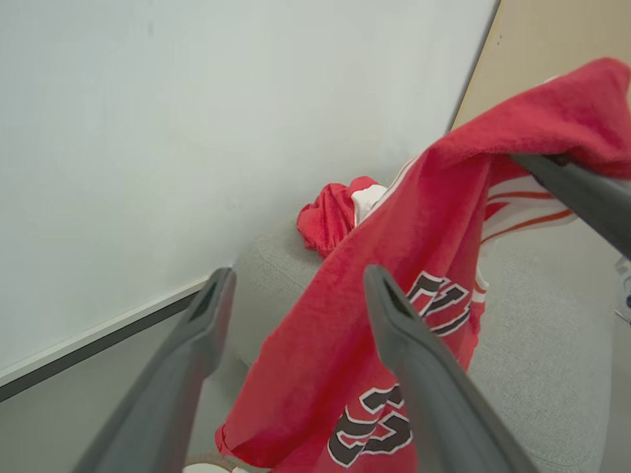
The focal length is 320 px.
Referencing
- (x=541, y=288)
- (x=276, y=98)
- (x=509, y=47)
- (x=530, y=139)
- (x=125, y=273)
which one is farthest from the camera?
(x=509, y=47)

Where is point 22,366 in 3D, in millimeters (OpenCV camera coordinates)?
(-539, 241, 530)

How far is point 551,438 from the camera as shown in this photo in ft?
1.163

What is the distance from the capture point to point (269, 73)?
2.263 feet

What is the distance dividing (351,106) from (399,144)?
1.425ft

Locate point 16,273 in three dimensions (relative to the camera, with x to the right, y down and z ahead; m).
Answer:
(-0.482, 0.059, 0.471)

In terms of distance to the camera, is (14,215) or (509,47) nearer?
(14,215)

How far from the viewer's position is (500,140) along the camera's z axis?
14.8 centimetres

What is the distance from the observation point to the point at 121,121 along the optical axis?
1.654 ft

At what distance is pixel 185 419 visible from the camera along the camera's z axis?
6.6 centimetres

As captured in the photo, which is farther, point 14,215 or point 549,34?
point 549,34

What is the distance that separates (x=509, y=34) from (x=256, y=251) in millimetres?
1315

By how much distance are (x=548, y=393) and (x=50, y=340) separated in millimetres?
806

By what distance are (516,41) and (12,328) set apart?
1690mm

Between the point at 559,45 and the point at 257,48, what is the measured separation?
108.3 centimetres

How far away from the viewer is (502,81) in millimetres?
1308

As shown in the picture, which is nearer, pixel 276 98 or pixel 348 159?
pixel 276 98

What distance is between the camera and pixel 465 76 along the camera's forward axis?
1509 mm

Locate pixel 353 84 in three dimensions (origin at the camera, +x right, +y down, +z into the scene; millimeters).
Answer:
(105, -426, 926)

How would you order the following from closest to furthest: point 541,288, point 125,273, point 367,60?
point 541,288 < point 125,273 < point 367,60

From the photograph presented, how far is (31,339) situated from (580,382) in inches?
34.09

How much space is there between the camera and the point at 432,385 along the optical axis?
2.78 inches

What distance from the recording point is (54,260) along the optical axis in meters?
0.511
